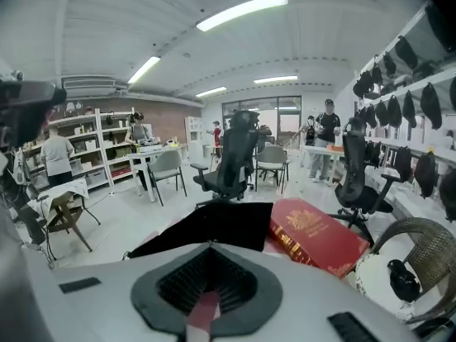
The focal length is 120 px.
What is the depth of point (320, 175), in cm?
233.0
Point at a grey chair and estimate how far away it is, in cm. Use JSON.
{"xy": [166, 167], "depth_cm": 165.6}
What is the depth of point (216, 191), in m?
1.288
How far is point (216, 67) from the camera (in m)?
2.671
